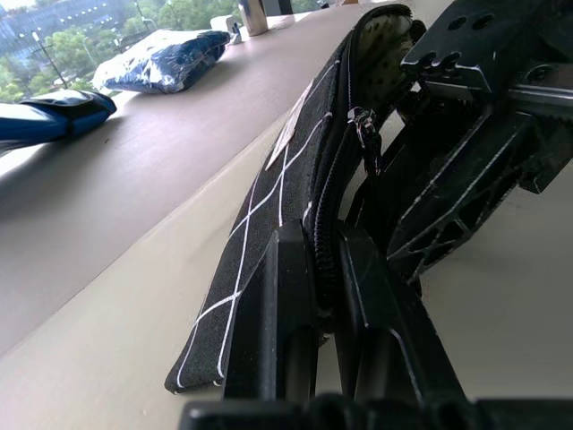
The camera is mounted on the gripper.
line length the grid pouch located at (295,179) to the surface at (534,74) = 8 centimeters
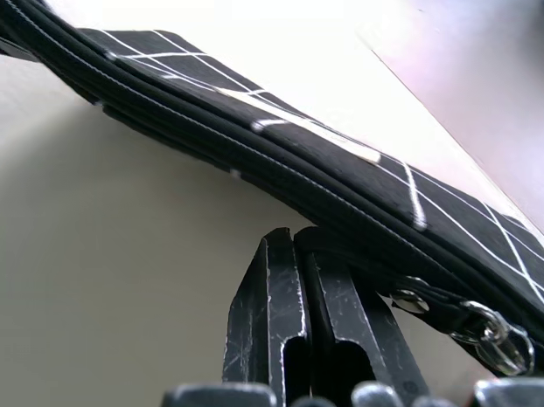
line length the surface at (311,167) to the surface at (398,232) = 2 centimeters
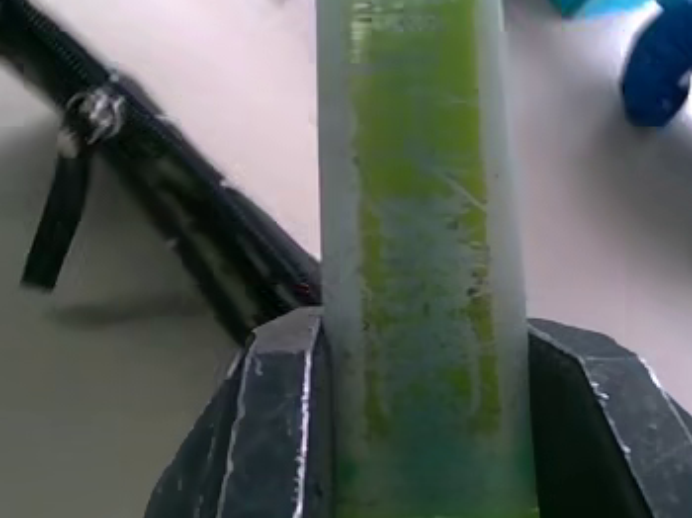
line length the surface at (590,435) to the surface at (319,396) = 3 centimeters
